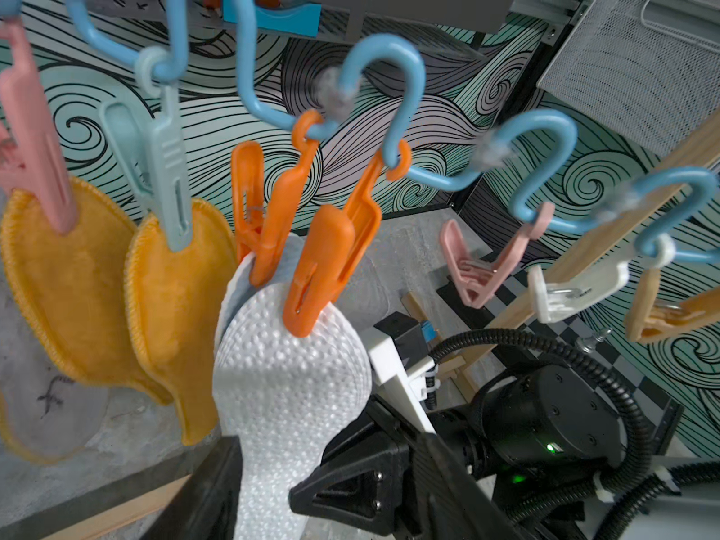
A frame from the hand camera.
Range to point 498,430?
about 244 mm
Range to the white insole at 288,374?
about 137 mm
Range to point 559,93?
about 573 mm
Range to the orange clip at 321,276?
about 97 mm
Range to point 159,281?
about 130 mm
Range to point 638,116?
about 511 mm
